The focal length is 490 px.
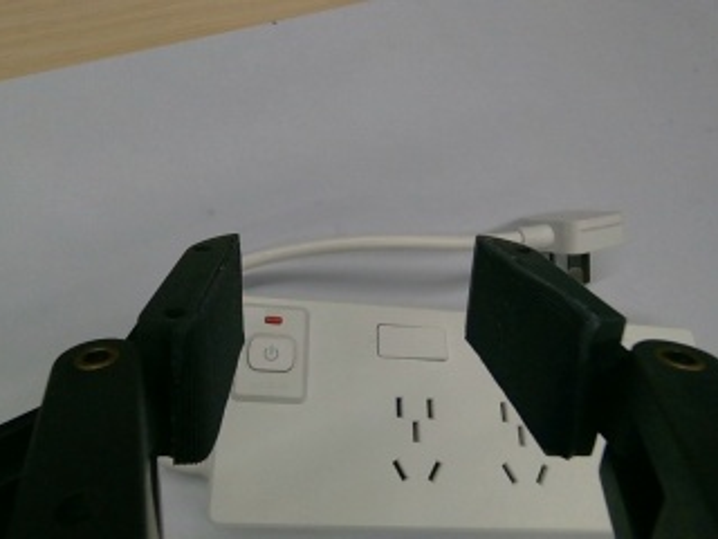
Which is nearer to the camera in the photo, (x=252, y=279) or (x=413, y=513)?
(x=413, y=513)

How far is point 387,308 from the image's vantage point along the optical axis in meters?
0.208

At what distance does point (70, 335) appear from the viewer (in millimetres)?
198

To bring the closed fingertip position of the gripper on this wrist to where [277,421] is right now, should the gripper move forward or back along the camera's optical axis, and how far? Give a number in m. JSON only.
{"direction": "forward", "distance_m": 0.069}

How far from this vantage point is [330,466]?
180 mm

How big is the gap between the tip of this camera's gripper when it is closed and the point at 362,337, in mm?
93

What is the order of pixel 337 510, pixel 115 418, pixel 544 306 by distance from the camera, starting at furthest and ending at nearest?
1. pixel 337 510
2. pixel 544 306
3. pixel 115 418

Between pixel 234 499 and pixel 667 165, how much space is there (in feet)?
1.011

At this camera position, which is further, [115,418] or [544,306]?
[544,306]

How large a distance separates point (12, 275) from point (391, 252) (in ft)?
0.572

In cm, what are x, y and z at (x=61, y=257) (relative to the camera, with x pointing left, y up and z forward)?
(13.4, 0.6, 21.0)

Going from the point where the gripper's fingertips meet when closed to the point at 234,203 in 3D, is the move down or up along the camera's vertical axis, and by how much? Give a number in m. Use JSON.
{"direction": "up", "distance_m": 0.035}

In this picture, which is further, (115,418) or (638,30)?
(638,30)

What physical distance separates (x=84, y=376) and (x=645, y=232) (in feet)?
0.981

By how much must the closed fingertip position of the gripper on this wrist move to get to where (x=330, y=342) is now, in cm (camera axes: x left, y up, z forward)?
(1.3, -2.7, 8.5)

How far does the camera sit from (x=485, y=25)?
32.7 cm

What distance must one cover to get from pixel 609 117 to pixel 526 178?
82mm

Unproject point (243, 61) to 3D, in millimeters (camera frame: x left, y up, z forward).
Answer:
(66, 119, 274)

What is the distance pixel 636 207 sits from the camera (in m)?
0.291

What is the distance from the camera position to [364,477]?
0.181 metres

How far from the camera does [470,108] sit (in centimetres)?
29.6

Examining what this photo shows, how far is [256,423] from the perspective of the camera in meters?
0.179

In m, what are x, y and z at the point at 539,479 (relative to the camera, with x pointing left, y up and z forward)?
(-0.070, -0.082, 0.194)

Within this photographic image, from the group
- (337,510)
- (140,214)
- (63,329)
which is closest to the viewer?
(337,510)

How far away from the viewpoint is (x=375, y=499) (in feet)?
0.588

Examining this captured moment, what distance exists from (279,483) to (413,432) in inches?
2.15

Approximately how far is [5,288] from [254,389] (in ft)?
0.397
